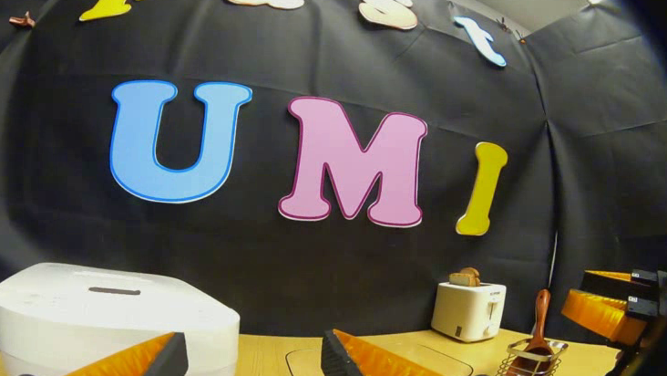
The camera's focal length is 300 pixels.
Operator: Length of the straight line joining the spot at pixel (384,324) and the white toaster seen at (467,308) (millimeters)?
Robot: approx. 227 millimetres
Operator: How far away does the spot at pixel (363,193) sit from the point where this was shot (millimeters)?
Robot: approx. 650 millimetres
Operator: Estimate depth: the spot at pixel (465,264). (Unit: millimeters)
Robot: approx. 745 millimetres
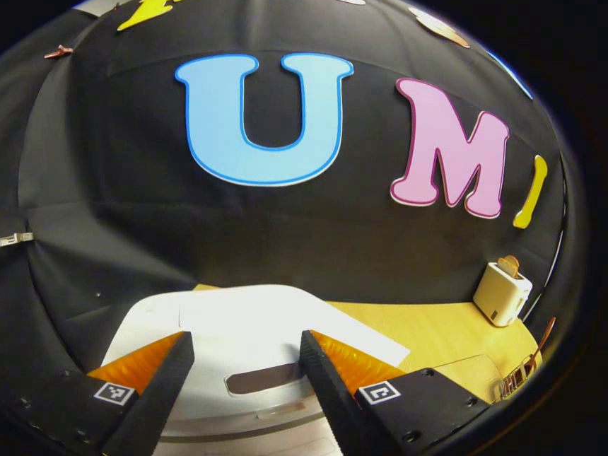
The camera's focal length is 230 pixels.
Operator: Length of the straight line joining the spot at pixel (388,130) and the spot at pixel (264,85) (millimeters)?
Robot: approx. 244 millimetres
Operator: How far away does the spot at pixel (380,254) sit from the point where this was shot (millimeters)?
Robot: approx. 498 millimetres
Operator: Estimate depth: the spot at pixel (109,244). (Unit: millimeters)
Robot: approx. 434 millimetres
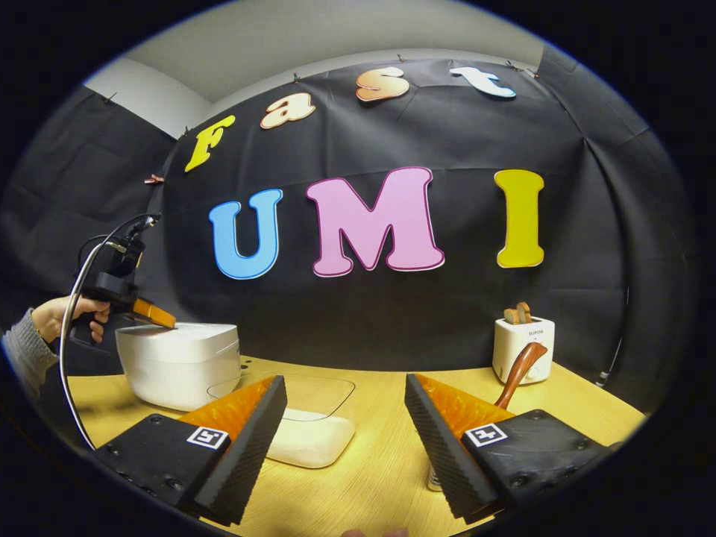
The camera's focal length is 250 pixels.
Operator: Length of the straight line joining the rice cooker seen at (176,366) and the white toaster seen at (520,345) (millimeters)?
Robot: approx. 701 millimetres
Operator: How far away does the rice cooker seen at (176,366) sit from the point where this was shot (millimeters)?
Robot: approx. 310 millimetres
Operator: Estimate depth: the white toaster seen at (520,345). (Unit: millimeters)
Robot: approx. 411 millimetres
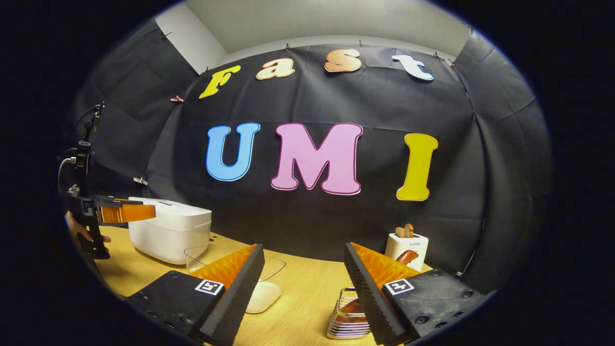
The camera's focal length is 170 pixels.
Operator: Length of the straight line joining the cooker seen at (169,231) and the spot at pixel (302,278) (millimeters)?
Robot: approx. 439 millimetres
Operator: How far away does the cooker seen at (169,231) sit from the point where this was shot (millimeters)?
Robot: approx. 305 millimetres
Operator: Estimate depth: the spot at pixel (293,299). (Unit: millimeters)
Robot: approx. 305 millimetres
